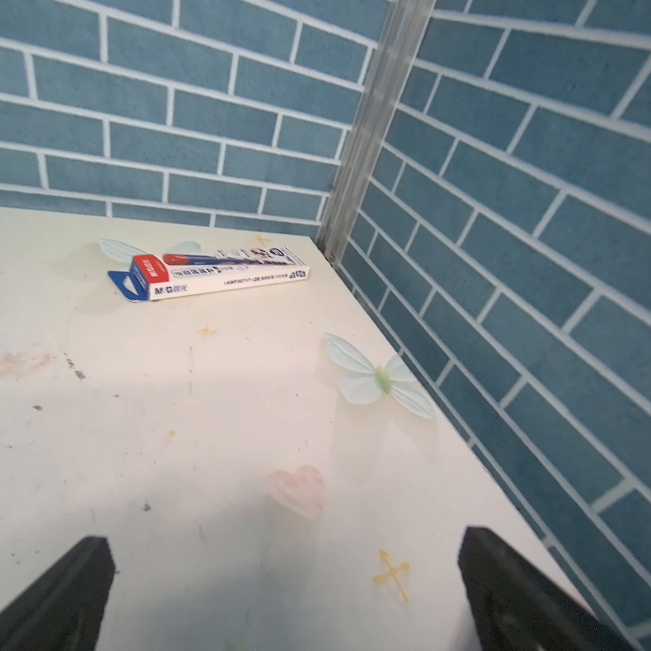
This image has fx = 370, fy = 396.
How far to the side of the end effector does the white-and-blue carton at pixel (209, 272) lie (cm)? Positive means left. 6.4
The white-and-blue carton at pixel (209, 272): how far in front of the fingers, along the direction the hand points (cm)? 27.7
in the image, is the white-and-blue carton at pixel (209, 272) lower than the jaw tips no
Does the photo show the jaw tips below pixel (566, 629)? no
